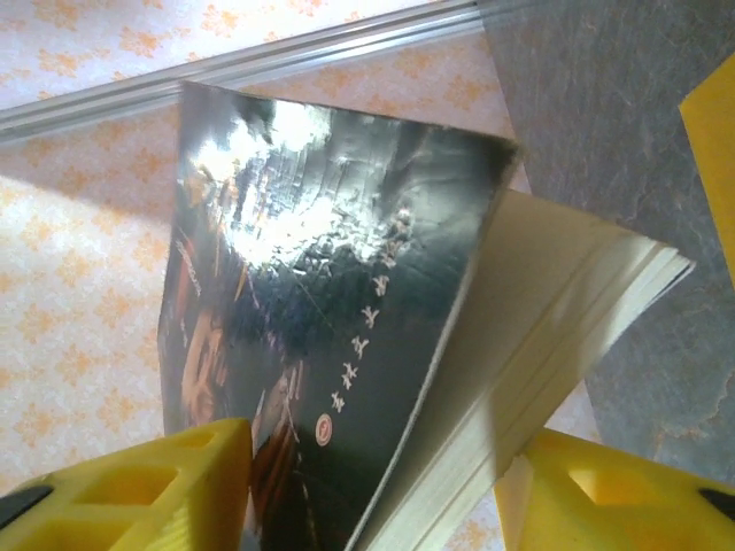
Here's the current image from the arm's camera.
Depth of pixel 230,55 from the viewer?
67.1 cm or so.
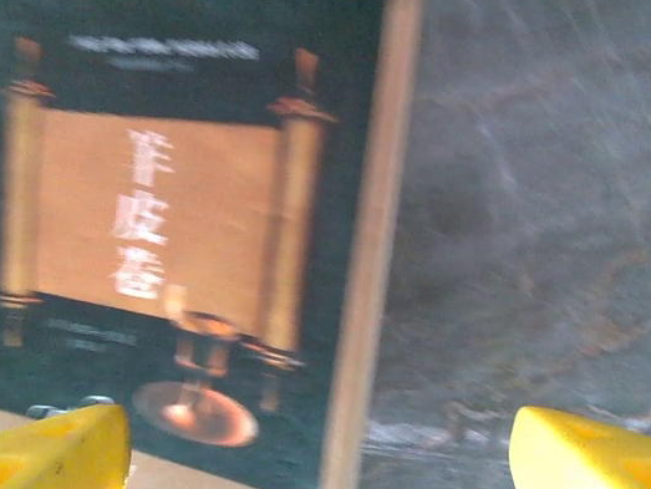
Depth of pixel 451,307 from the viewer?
14.2 cm or so.
